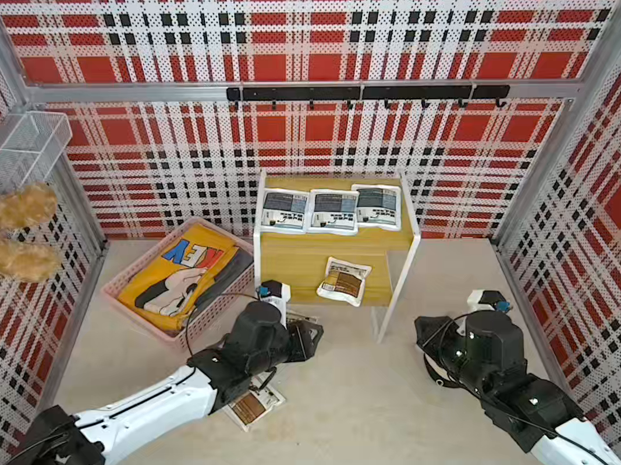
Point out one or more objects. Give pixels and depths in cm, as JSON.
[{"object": "white wire basket", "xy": [29, 146], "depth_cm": 90.0}]
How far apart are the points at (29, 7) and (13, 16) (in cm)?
4.1
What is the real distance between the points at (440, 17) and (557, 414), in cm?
74.0
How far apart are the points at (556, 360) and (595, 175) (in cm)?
44.2
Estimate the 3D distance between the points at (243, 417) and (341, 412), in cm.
21.0
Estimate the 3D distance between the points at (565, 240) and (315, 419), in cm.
72.5
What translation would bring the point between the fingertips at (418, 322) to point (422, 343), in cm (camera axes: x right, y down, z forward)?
-2.9, 2.1, -11.0
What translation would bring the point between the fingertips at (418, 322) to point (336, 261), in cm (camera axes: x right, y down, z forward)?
-12.6, -12.0, 19.3
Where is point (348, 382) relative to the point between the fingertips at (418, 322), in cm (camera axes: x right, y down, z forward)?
-9.8, 15.4, 19.5
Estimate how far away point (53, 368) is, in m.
1.033
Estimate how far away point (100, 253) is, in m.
1.246
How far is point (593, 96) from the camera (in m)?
0.914
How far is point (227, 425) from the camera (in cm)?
89.2
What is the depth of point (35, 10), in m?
0.809
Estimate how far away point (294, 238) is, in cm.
78.9
